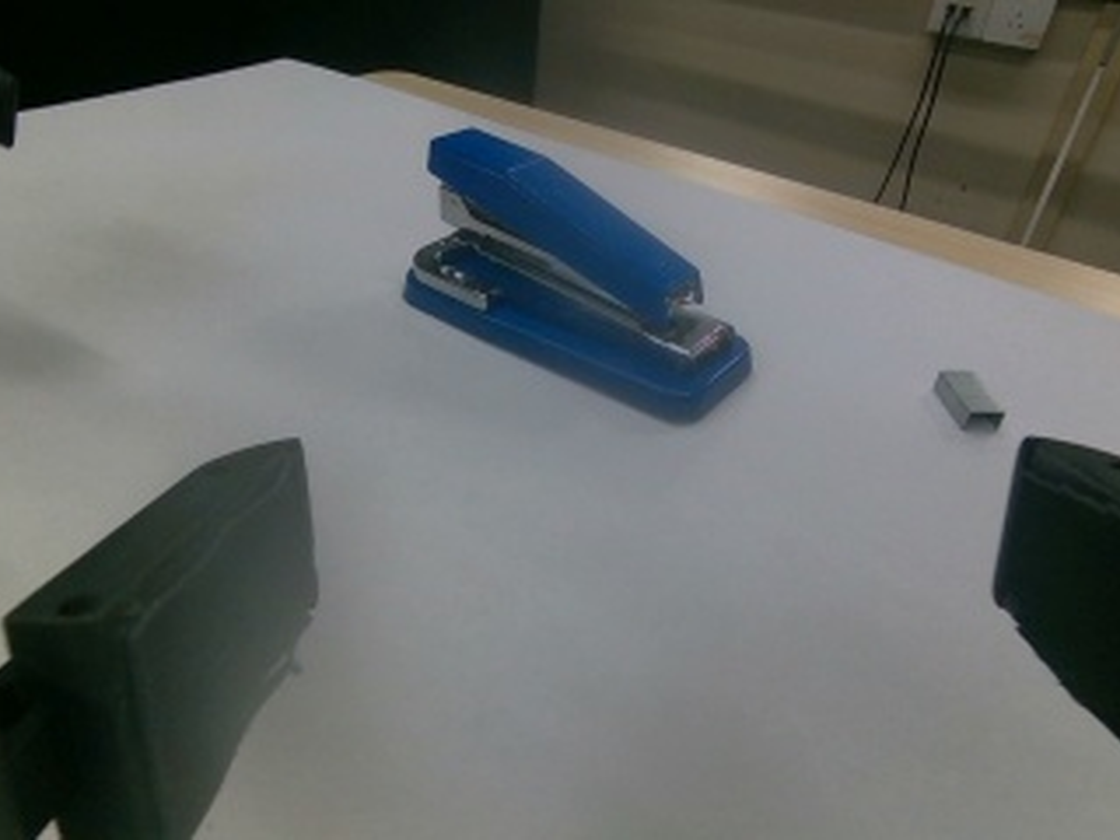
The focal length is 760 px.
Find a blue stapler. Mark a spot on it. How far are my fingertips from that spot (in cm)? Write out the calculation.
Where the fingertips would meet: at (647, 463), depth: about 11.2 cm
Blue stapler: at (547, 278), depth: about 27.0 cm
Forward = object depth - fingertip depth = 27.0 - 11.2 = 15.8 cm
Right of the fingertips: about -2.3 cm
Down from the fingertips: about -5.6 cm
Total distance = sqrt(forward^2 + right^2 + down^2) = sqrt(15.8^2 + (-2.3)^2 + (-5.6)^2) = 16.9 cm
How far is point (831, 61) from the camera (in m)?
1.31
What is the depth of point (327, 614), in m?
0.18
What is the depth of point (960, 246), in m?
0.42
